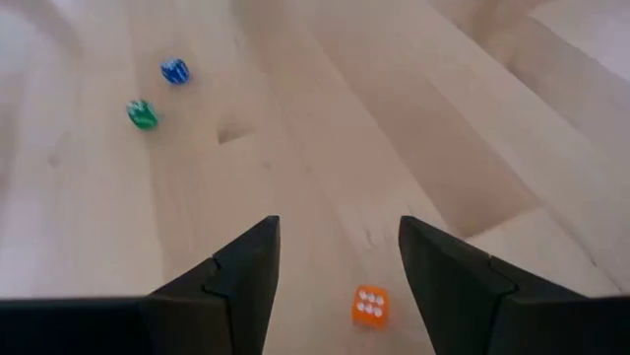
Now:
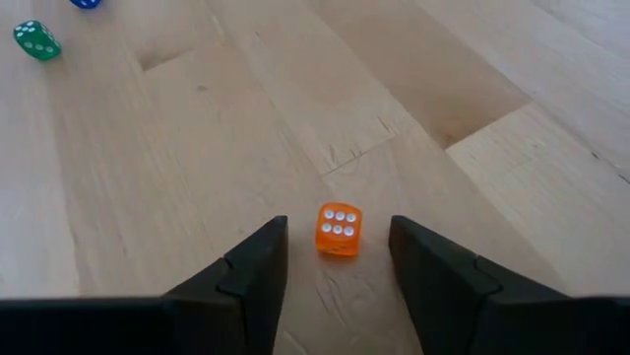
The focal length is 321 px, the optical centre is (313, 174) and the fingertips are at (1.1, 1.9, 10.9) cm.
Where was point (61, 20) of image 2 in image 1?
[157, 93]
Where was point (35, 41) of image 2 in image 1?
[142, 116]
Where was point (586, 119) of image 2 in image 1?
[589, 229]
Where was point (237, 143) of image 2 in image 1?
[292, 218]
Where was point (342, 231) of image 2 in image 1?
[373, 311]
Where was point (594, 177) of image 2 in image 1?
[592, 284]
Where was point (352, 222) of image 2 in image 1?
[381, 304]
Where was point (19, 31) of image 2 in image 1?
[131, 107]
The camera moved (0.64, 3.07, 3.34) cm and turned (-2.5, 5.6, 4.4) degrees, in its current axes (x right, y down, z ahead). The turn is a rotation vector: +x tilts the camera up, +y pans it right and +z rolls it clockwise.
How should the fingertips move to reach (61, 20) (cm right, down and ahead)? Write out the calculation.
Same point in image 1: (157, 93)
Lens distortion: small
Without the rotation = (157, 93) rotated by (2.5, -5.6, -4.4) degrees = (107, 87)
Disparity in y = 87 - 20 = 67 px
Pixels from centre = 87 - 174 = -87 px
Depth = (focal length · move down - pixels from centre · move ahead) / disparity = (321 · 3.07 - (-87) · 3.34) / 67 = (985.47 - (-290.58)) / 67 = 1276.05 / 67 = 19.0 cm
Right of the camera ≈ -15.1 cm
Down from the camera ≈ -9.3 cm
From the fingertips = (right, down, depth) - fingertips = (-15.1, -9.3, 19.0) - (1.1, 1.9, 10.9) = (-16.2, -11.2, 8.1) cm
Between the fingers? no
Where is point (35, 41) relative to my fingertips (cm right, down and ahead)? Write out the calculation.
Same point in image 1: (142, 116)
Lens distortion: small
Without the rotation = (142, 116) rotated by (2.5, -5.6, -4.4) degrees = (93, 113)
Disparity in y = 113 - 41 = 72 px
Pixels from centre = 113 - 174 = -61 px
Depth = (focal length · move down - pixels from centre · move ahead) / disparity = (321 · 3.07 - (-61) · 3.34) / 72 = (985.47 - (-203.74)) / 72 = 1189.21 / 72 = 16.5 cm
Right of the camera = (x - centre x) · depth / focal length = (35 - 313) · 16.5 / 321 = -14.3 cm
Down from the camera = (y - centre y) · depth / focal length = (41 - 174) · 16.5 / 321 = -6.8 cm
From the fingertips = (right, down, depth) - fingertips = (-14.3, -6.8, 16.5) - (1.1, 1.9, 10.9) = (-15.4, -8.7, 5.6) cm
Between the fingers? no
